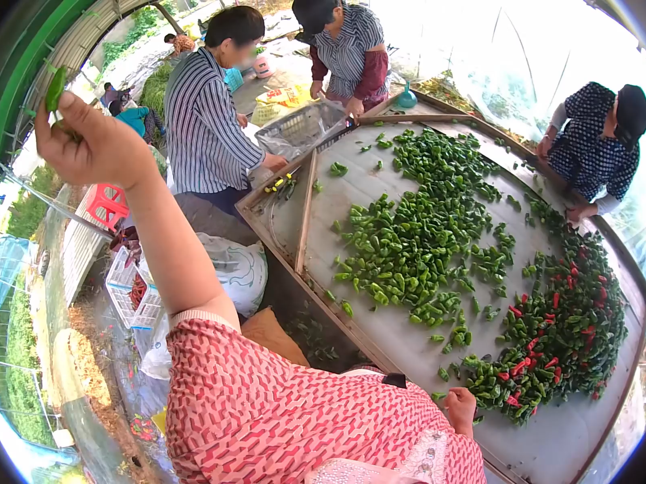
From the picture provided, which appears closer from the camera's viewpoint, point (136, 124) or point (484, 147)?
point (484, 147)

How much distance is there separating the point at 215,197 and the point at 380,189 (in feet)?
2.54

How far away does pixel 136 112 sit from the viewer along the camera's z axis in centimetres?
187.9

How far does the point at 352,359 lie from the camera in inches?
51.62

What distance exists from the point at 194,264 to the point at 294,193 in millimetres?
731

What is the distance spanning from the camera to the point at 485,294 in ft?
2.17

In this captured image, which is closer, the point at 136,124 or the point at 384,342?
the point at 384,342

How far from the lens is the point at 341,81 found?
45.01 inches

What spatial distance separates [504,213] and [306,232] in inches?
30.98

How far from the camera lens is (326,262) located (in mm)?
821

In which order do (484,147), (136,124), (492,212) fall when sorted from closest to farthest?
1. (492,212)
2. (484,147)
3. (136,124)

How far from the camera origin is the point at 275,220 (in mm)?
957

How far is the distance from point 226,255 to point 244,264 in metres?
0.11

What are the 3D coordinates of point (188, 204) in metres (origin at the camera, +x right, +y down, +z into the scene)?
(-1.199, -0.335, 1.970)

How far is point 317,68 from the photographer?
3.712ft

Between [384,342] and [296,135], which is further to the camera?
[296,135]

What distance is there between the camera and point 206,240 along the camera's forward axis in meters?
1.25

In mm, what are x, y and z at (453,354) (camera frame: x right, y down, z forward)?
(382, 328, 598)

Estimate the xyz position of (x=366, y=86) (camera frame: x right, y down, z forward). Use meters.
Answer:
(0.212, -0.746, 1.014)

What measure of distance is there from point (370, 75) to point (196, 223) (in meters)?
1.62

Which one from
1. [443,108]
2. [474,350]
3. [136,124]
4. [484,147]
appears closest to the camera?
[474,350]

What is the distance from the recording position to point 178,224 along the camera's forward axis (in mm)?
256

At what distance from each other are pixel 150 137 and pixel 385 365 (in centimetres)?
315.6
